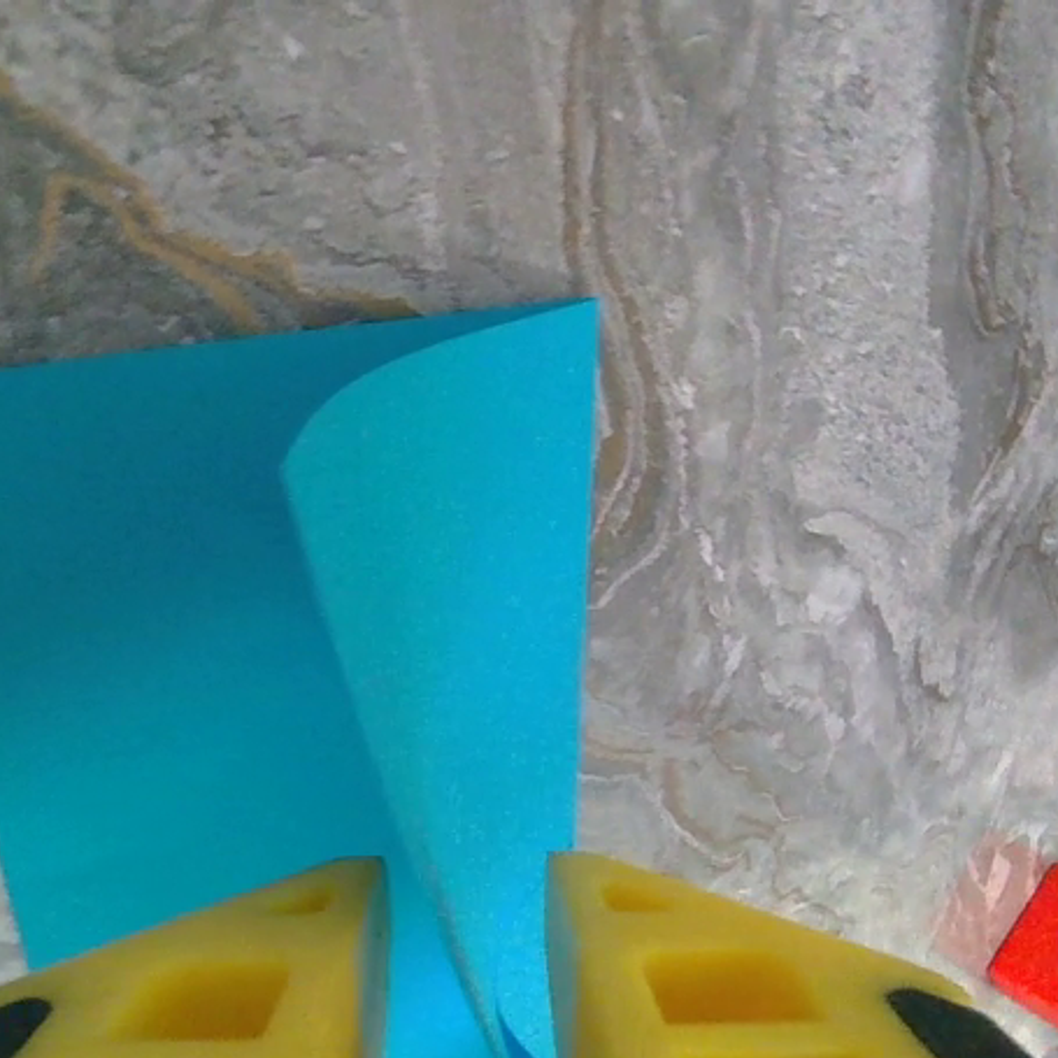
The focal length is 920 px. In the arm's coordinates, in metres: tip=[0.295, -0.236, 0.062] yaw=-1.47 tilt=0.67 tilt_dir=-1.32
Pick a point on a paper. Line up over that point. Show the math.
Paper: pixel (259, 587)
Spot straight below the gripper: (273, 737)
Gap right in the image: about 0.000 m
Gap up in the image: about 0.021 m
Image right, in the arm's axes = (cos(yaw), sin(yaw)) = (cos(-1.47), sin(-1.47)) = (0.101, -0.995)
Image up, in the arm's axes = (-sin(yaw), cos(yaw)) = (0.995, 0.101)
Move = gap right * image right + gap up * image up = 0.000 * (0.101, -0.995) + 0.021 * (0.995, 0.101) = (0.021, 0.002) m
New position = tip + move = (0.295, -0.236) + (0.021, 0.002) = (0.316, -0.234) m
Length of the move = sqrt(0.021^2 + 0.002^2) = 0.021 m
Lined up already (within 0.02 m)? 0.021 >= 0.02, so no
